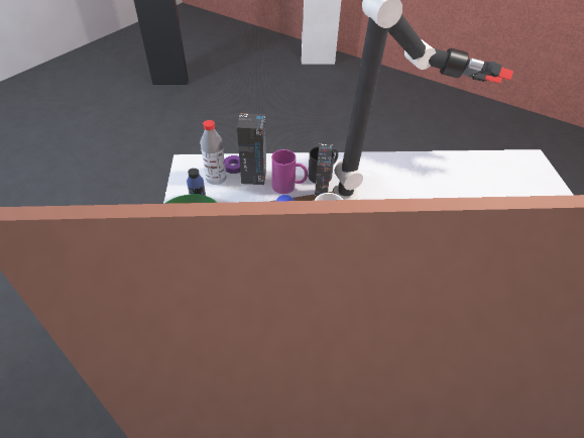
**Question:** How far off is pixel column 229, row 144 from the mug located at column 285, row 173?
**Answer:** 1407 mm

**Question:** How far into the scene is pixel column 158, row 179, counting from the camera?
**Answer:** 2343 mm

**Question:** What is the depth value of the box located at column 323, row 170?
**Answer:** 1140 mm

**Question:** What depth does the camera see the bottle located at column 195, row 182 at?
**Answer:** 1200 mm

**Question:** What depth would a depth sensor at the camera report for the mug located at column 285, row 173?
**Answer:** 1241 mm

**Question:** what is distance of pixel column 366, row 81 to the camera
**Answer:** 996 mm

**Question:** Ranking pixel column 229, row 144 and pixel column 174, row 373 by distance from the camera, which comes out farther?
**Answer:** pixel column 229, row 144

